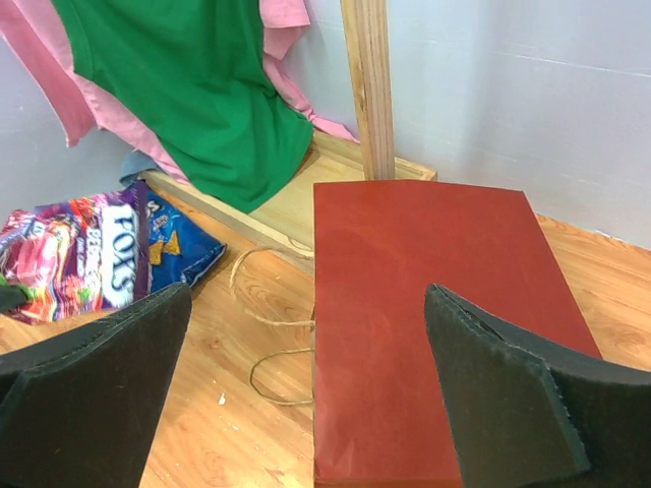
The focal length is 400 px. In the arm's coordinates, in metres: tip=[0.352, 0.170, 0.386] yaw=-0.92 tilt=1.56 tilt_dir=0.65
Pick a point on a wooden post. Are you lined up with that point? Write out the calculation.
Wooden post: pixel (364, 15)
Going straight down, the gripper lands at: (355, 433)
Gap right in the picture ≈ 0.040 m
Gap up in the picture ≈ 0.297 m
Picture right, in the arm's axes = (cos(yaw), sin(yaw)) = (cos(-0.92), sin(-0.92)) = (0.606, -0.796)
Picture up, in the arm's axes = (-sin(yaw), cos(yaw)) = (0.796, 0.606)
Move = gap right * picture right + gap up * picture up = 0.040 * (0.606, -0.796) + 0.297 * (0.796, 0.606) = (0.261, 0.148) m
Goal = tip + move = (0.352, 0.170) + (0.261, 0.148) = (0.613, 0.318) m
Length of the move = sqrt(0.261^2 + 0.148^2) = 0.300 m
Lined up (within 0.02 m)? 0.300 >= 0.02, so no
